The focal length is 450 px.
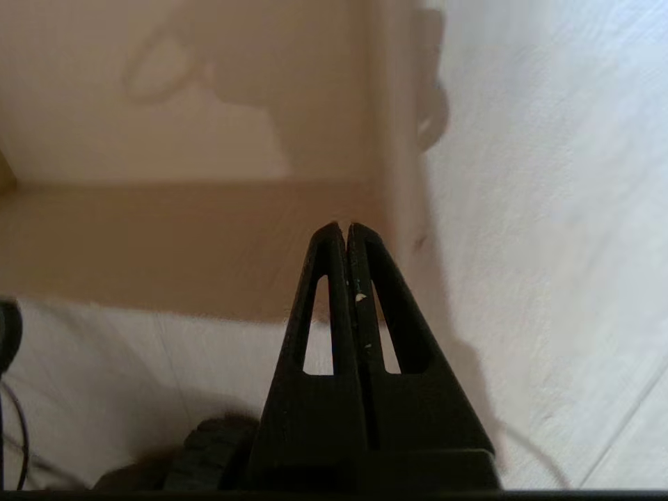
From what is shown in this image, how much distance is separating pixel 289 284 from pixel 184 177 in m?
0.124

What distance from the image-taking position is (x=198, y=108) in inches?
9.95

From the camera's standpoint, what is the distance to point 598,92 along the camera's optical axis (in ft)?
0.664

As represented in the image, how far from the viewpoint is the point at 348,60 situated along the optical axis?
0.222 meters

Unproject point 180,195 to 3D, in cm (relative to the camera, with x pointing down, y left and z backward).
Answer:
(-3.4, 9.5, -27.0)

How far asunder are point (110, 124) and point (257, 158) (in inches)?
3.86

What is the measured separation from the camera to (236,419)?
1.518 feet

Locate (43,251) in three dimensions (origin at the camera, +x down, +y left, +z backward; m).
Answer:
(0.001, 0.161, -0.236)

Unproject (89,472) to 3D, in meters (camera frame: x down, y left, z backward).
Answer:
(0.349, 0.386, -0.676)

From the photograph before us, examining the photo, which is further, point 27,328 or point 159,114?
point 27,328

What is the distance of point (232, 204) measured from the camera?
0.834ft

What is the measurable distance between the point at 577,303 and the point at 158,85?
275mm

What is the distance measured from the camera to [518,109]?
21.4 centimetres

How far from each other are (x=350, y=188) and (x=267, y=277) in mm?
84

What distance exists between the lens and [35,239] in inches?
9.73

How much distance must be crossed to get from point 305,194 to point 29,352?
0.435m

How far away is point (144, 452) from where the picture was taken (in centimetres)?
57.7

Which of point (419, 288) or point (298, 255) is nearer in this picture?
point (298, 255)

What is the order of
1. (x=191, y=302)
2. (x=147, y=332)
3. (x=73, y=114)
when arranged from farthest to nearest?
(x=147, y=332), (x=73, y=114), (x=191, y=302)

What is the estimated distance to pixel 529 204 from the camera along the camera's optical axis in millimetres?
242

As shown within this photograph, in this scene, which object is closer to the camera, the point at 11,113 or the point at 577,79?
the point at 577,79

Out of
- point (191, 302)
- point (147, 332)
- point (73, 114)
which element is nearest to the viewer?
point (191, 302)
